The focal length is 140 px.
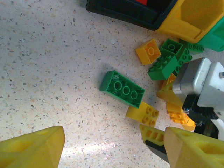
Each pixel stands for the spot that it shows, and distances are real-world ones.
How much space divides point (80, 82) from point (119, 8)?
0.359 ft

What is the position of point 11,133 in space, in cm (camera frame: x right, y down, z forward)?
(-10.8, 5.3, 14.4)

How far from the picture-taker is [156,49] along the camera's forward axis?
232 mm

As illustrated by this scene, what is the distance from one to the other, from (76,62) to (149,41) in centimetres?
12.5

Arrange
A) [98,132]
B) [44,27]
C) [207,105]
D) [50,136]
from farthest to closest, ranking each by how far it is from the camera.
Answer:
[98,132]
[44,27]
[207,105]
[50,136]

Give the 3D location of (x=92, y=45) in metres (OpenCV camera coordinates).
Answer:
(-0.028, -0.054, 0.194)

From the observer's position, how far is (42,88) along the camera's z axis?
0.527 ft

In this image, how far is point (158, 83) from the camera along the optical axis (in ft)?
0.869

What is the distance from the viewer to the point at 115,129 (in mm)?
212

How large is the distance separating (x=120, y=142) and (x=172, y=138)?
15.0cm

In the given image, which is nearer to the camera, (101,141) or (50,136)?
(50,136)

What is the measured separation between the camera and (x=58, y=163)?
3.40 inches

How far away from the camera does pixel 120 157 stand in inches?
8.50

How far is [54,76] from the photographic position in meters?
0.167

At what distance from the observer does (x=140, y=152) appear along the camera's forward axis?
0.238 metres

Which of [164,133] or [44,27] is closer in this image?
[164,133]

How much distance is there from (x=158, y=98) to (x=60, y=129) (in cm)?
21.7
